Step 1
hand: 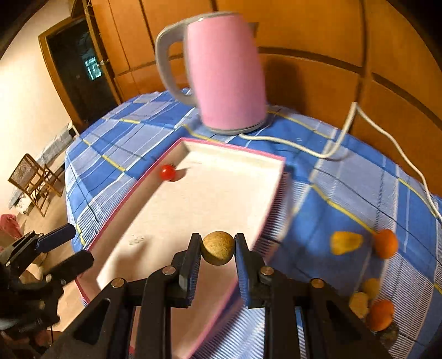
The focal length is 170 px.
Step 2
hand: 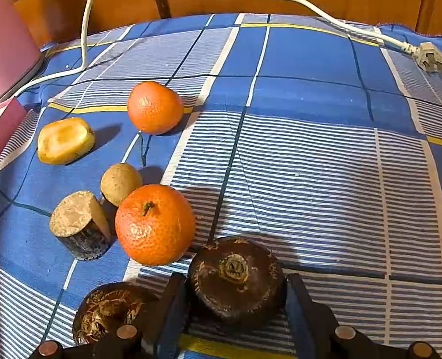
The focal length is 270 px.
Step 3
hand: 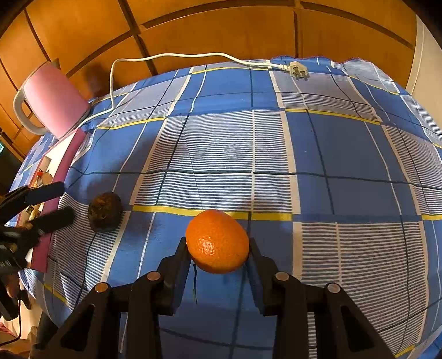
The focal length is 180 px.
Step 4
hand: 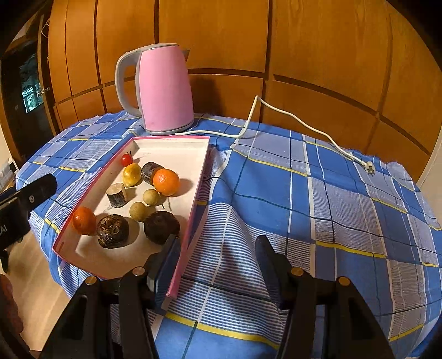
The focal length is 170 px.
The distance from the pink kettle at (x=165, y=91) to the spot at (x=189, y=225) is 32.1 cm.
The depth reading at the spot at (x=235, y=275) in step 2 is 10.4 cm.
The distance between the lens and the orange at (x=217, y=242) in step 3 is 9.1 cm.
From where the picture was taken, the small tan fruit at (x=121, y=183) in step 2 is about 14.6 cm away.
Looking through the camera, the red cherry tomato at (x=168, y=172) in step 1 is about 25.5 cm away.
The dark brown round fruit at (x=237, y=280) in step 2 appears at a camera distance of 10.3 cm.
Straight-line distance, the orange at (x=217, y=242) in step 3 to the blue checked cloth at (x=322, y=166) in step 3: 13.9 cm.
